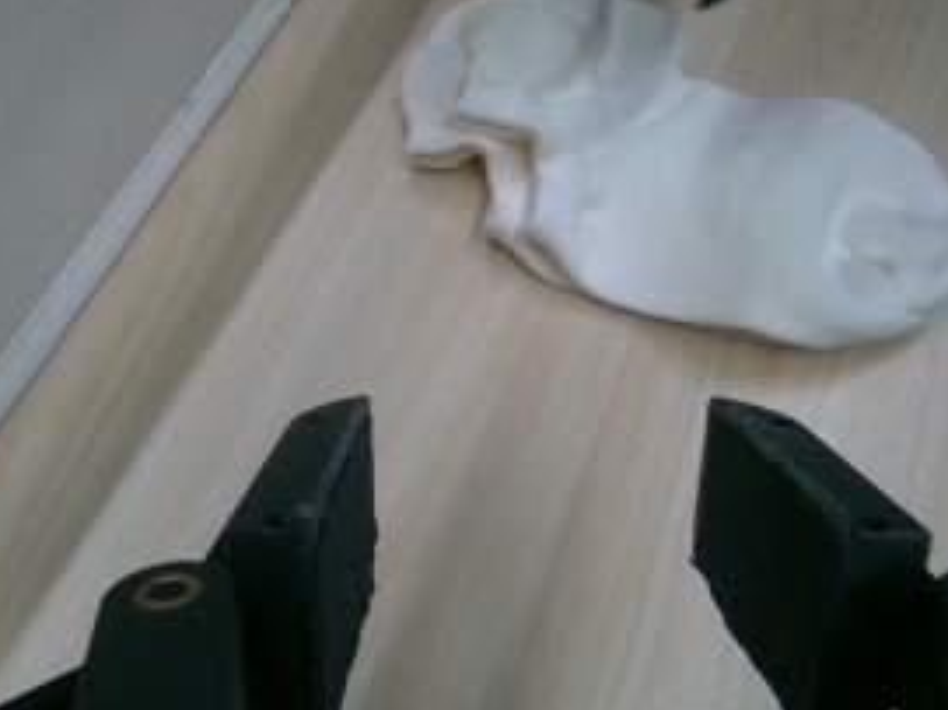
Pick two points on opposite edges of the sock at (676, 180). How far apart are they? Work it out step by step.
True span ≈ 17.1 cm
Edges: (412, 50), (940, 310)
Span in pixels = √((940 − 412)² + (310 − 50)²) = 589 px
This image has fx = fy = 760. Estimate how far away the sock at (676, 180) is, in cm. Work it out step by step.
Depth = focal length × true span / span in pixels = 760 × 17.1 / 589 = 22.1 cm
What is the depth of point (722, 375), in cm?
20.0
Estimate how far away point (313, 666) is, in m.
0.075
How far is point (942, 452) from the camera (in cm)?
19.5
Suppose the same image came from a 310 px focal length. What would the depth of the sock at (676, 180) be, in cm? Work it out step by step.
Depth = focal length × true span / span in pixels = 310 × 17.1 / 589 = 9.0 cm
